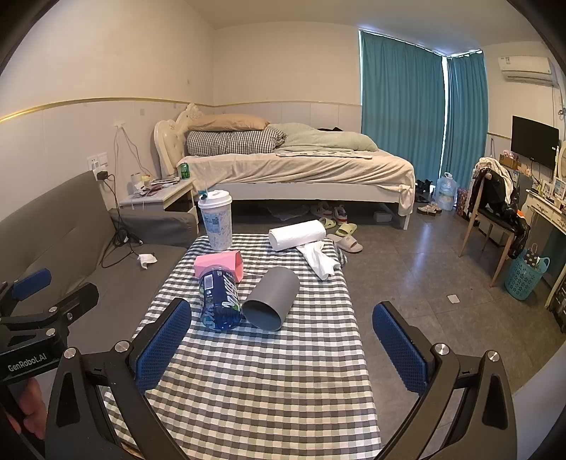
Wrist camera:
Next: pixel (x=221, y=103) or the cloth at (x=254, y=389), which is closer to the camera? Answer in a sentence.
Of pixel (x=221, y=103) and the cloth at (x=254, y=389), the shallower in depth is the cloth at (x=254, y=389).
What depth would a depth sensor at the camera report for pixel (x=288, y=58), in meters? Answer in a sentence.
The picture puts pixel (x=288, y=58) at a depth of 2.3 meters.
I want to know how far the cloth at (x=254, y=389) is from pixel (x=325, y=128). Answer in meters. Answer in a sentence.
Going straight from the cloth at (x=254, y=389) to pixel (x=325, y=128) covers 3.2 meters.
Which is closest to the camera between pixel (x=338, y=92) and pixel (x=298, y=185)? Answer in a sentence.
For pixel (x=338, y=92) versus pixel (x=298, y=185), closer to the camera is pixel (x=298, y=185).
Okay, pixel (x=281, y=308) versus pixel (x=418, y=263): which one's closer to the camera? Answer in a sentence.
Of pixel (x=281, y=308) and pixel (x=418, y=263), the camera is closer to pixel (x=281, y=308).
Depth of pixel (x=325, y=128) from the viewer, in meters? Answer in a sentence.
Looking through the camera, pixel (x=325, y=128) is about 2.8 meters away.
